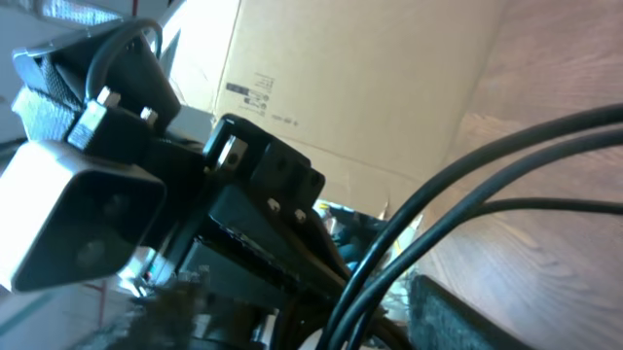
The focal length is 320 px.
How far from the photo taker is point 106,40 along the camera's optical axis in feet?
0.519

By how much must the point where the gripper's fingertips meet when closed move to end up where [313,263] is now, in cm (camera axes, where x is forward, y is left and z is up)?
(3.2, -0.2, -0.2)

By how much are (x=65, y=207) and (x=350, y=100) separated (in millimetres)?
847

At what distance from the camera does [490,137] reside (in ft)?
2.220

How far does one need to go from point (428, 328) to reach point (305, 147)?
2.810 ft

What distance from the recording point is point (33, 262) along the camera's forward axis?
0.296 feet

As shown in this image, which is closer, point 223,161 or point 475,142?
point 223,161

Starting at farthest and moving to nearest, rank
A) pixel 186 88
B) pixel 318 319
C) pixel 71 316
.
pixel 71 316
pixel 186 88
pixel 318 319

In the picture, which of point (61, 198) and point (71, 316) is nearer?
point (61, 198)

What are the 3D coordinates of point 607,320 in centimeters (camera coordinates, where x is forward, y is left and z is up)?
(33.8, -32.2, -15.9)

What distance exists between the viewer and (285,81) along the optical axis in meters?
0.892

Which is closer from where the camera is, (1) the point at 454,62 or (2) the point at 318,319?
(2) the point at 318,319

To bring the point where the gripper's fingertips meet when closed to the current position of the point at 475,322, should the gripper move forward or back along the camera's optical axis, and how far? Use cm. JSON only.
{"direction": "back", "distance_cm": 3.0}

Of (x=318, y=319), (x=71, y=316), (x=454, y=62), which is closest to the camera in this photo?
(x=318, y=319)

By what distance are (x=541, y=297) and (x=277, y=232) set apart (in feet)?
1.525

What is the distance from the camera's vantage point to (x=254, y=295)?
0.415ft

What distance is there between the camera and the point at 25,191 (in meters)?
0.093

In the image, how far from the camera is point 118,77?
0.537 ft

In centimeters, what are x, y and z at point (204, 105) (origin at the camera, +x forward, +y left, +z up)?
(92.8, 30.6, 19.9)

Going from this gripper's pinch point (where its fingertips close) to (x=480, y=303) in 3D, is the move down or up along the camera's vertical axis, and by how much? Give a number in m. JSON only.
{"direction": "down", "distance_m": 0.193}

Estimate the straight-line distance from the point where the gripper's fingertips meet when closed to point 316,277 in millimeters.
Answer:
32

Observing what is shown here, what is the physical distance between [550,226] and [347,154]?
54.8 cm

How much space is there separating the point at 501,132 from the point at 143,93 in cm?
67.5

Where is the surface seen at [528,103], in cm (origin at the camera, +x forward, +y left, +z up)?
(58.5, -40.9, 13.0)

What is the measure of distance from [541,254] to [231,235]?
488 mm

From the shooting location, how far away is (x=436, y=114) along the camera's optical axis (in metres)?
0.884

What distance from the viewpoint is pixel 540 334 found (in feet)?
1.343
